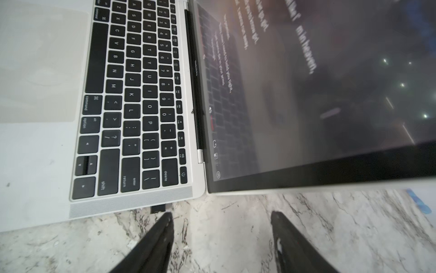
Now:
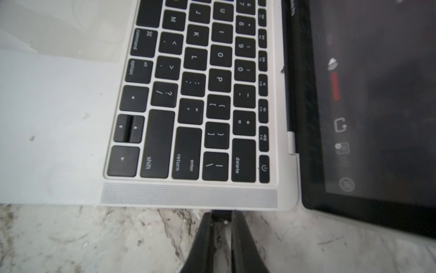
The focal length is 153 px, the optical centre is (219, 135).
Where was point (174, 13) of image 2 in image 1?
[114, 81]
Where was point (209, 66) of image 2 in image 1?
[142, 115]
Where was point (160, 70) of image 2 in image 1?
[106, 122]
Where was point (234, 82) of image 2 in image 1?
[160, 123]
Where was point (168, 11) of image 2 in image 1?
[109, 80]
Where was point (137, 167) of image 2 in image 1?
[95, 190]
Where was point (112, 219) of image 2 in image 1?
[79, 228]
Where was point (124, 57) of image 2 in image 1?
[78, 116]
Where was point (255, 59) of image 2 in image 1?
[174, 106]
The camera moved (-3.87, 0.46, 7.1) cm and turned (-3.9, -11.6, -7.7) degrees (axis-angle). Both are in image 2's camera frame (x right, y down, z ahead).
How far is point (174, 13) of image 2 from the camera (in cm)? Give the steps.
Same point in image 1: (114, 81)
Lens distortion: small, but non-square pixels can throw off triangulation
Depth by eye ≈ 11.5 cm
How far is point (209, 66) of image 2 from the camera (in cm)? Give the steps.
Same point in image 1: (142, 115)
Lens distortion: small, but non-square pixels can throw off triangulation
Depth by eye ≈ 11.1 cm
